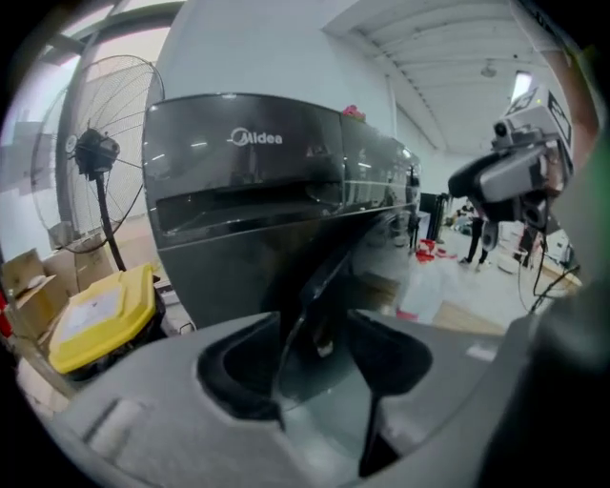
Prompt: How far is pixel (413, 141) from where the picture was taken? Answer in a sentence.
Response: Looking through the camera, pixel (413, 141) is about 210.3 cm away.

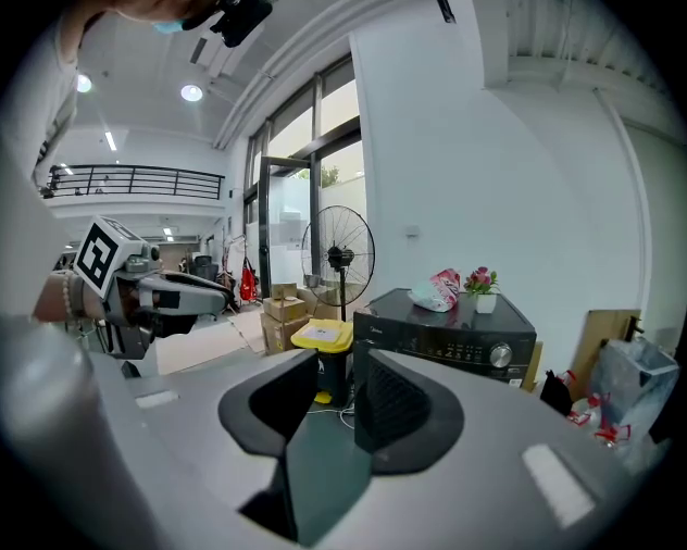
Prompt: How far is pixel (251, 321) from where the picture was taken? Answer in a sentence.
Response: Looking through the camera, pixel (251, 321) is about 235.1 cm away.

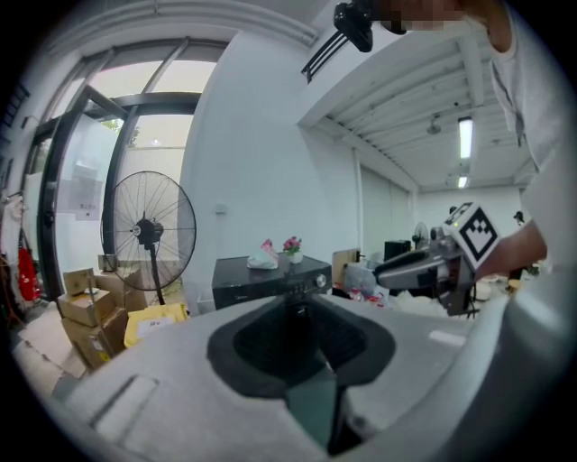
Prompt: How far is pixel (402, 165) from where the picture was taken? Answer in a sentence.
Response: Looking through the camera, pixel (402, 165) is about 275.4 cm away.

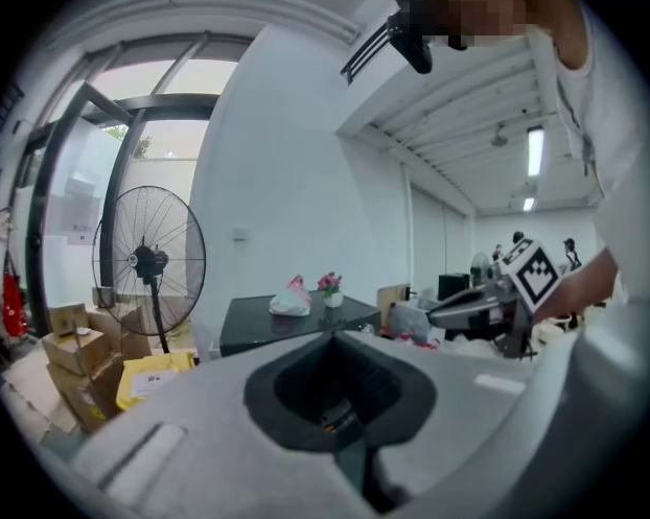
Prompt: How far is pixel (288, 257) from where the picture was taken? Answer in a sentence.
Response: Looking through the camera, pixel (288, 257) is about 117.1 cm away.

